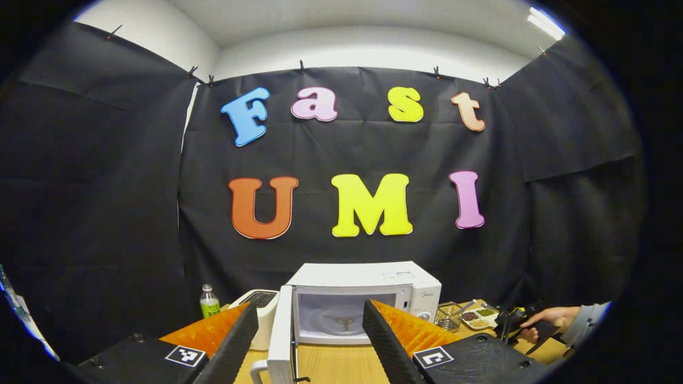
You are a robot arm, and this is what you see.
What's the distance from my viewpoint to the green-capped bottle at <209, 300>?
490 mm

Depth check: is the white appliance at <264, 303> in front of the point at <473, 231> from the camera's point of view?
yes

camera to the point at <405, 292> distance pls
508 mm

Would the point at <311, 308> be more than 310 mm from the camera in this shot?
yes

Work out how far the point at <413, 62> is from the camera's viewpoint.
1114 mm

